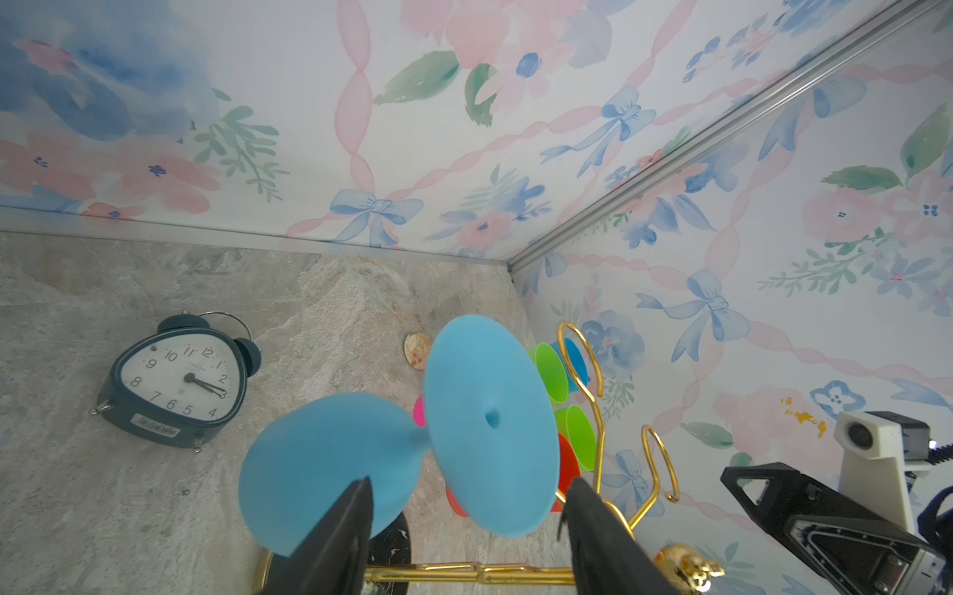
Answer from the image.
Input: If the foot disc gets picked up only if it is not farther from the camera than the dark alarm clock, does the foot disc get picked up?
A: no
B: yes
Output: B
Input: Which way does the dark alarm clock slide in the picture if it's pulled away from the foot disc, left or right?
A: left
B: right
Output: A
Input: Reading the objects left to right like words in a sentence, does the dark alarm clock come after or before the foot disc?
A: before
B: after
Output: A
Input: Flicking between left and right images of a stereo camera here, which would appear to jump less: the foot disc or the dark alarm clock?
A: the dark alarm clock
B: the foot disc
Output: A
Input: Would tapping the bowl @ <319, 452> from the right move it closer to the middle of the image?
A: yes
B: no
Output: B
